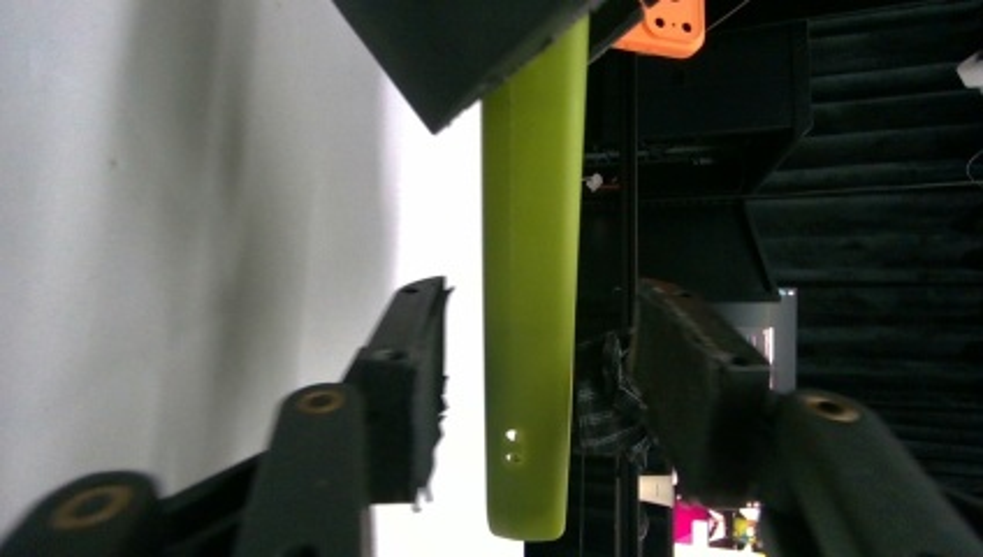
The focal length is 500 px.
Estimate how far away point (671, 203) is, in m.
1.797
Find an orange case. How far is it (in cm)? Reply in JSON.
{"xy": [666, 35], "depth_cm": 33.4}
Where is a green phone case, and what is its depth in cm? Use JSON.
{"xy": [522, 298], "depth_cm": 9.0}
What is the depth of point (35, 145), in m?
0.083
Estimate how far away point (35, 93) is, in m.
0.083
